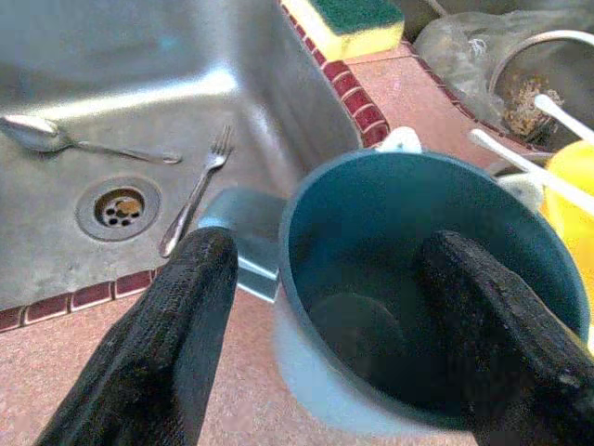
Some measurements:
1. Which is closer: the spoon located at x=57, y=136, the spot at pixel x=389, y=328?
The spot at pixel x=389, y=328.
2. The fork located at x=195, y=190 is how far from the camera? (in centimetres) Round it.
About 40 cm.
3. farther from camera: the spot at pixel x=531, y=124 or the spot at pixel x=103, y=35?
The spot at pixel x=531, y=124.
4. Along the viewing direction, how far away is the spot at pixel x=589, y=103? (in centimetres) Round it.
About 50 cm.
